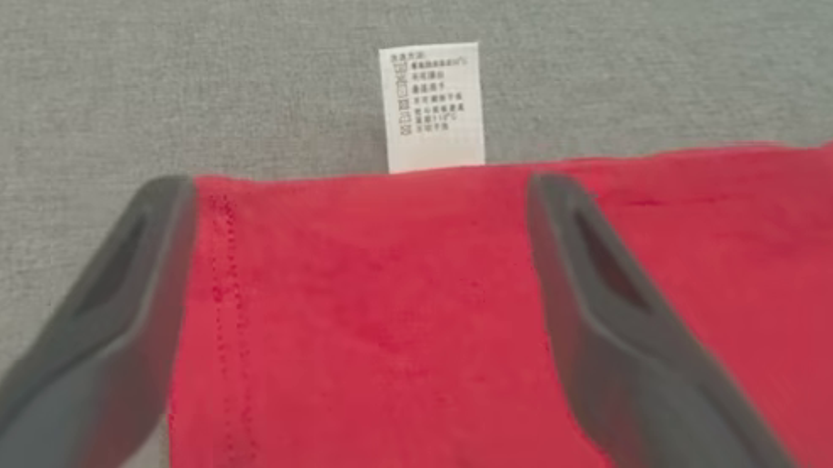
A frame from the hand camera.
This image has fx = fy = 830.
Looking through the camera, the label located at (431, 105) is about 21 cm away.
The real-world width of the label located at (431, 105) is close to 3 cm.
